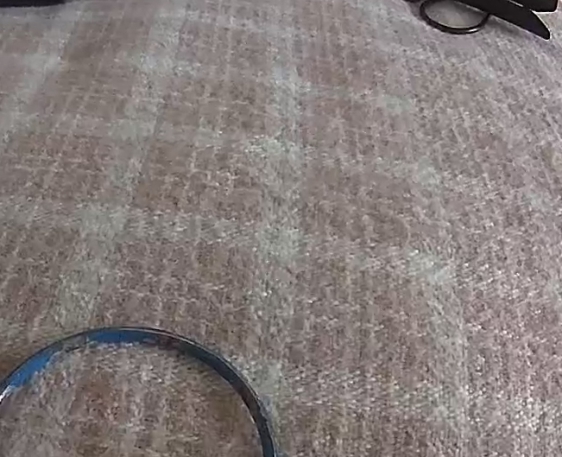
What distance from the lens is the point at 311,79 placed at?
0.667 feet

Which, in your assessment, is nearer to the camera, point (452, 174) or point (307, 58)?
point (452, 174)

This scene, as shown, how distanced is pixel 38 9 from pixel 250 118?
0.128 metres

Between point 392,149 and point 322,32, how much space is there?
7.8cm

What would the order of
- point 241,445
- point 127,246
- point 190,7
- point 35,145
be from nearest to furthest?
point 241,445, point 127,246, point 35,145, point 190,7

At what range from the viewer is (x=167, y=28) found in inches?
8.46

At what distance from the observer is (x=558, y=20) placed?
11.99 inches

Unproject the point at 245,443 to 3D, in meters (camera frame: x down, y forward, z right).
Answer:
(0.048, 0.112, -0.007)

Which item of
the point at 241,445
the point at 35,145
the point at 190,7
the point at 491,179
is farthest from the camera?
the point at 190,7

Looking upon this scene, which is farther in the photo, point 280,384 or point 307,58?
point 307,58

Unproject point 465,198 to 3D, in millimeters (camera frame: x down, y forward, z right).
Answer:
(-12, 174, 64)

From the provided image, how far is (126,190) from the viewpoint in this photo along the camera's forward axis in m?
0.153

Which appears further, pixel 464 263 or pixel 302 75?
pixel 302 75

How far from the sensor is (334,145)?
0.179m

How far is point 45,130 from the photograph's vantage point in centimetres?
16.6

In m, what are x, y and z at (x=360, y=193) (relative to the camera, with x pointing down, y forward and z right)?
(-0.011, 0.167, 0.025)

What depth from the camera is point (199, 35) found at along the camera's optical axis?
214 mm

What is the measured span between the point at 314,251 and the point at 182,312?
0.041 meters

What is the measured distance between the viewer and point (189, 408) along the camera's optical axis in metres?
0.115

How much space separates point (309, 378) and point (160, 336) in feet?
0.124

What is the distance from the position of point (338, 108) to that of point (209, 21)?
7.6 centimetres

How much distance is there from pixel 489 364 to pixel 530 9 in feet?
0.757

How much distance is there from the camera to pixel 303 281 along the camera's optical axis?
0.465 ft
